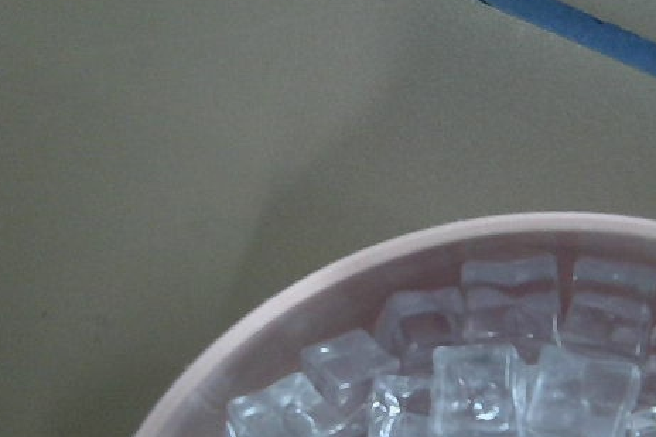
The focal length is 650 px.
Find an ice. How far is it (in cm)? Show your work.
Pixel: (584, 396)
Edges: (532, 388), (630, 408)
Span in pixels = √((630 − 532)² + (408 − 388)²) = 100 px
Physical span ≈ 2.7 cm
Depth = focal length × physical span / span in pixels = 650 × 2.7 / 100 = 17.6 cm
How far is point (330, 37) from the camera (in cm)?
21.9
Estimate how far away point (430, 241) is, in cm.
12.6
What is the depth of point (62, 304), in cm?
22.9
